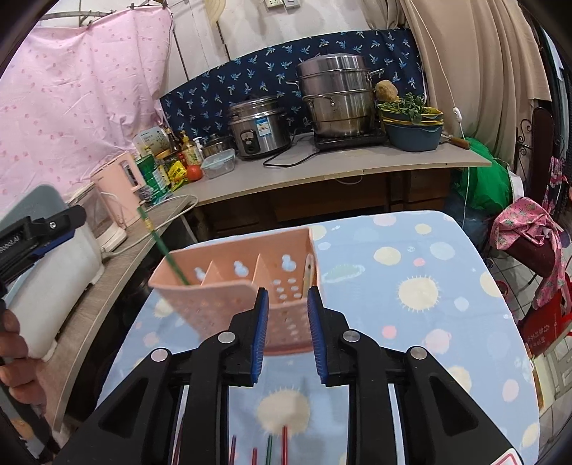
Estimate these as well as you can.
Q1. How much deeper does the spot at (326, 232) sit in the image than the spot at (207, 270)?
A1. ~19.7 cm.

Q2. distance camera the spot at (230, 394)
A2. ~22.1 cm.

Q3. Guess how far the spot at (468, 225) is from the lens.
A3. ~74.2 cm.

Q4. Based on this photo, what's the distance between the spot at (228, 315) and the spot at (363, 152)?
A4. ~69.4 cm.

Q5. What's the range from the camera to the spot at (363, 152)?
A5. ~70.6 cm.

